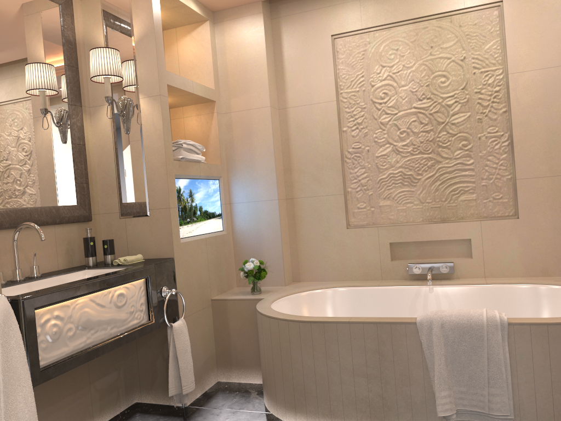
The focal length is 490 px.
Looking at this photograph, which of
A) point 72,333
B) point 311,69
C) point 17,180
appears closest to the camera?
point 72,333

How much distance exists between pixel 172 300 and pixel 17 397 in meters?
1.63

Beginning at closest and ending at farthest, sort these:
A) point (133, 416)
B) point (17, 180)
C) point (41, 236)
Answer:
point (41, 236) → point (17, 180) → point (133, 416)

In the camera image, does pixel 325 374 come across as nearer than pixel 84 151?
Yes

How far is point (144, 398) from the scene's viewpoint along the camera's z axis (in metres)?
2.87

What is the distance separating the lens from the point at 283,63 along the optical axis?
135 inches

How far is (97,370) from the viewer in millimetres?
2619

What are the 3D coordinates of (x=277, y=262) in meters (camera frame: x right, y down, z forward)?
(-0.02, 0.36, 3.36)

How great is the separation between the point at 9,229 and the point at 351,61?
2.31 meters

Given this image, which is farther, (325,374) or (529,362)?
(325,374)

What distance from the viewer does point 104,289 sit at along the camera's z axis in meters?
2.14

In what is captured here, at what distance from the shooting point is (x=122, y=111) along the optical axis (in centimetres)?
280

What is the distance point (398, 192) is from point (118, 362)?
6.63ft

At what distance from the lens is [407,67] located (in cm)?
317

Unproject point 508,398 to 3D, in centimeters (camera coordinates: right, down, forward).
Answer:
(94, 77, 200)

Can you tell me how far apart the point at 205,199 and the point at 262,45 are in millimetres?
1126

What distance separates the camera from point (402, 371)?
220cm

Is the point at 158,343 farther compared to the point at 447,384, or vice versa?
the point at 158,343

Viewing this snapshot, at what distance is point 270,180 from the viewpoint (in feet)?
11.0

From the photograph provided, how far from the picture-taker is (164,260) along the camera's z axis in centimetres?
265

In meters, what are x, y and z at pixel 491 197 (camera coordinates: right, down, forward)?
(1.32, -0.08, 3.03)

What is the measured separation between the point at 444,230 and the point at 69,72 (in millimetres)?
2440

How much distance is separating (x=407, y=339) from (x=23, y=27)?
95.5 inches
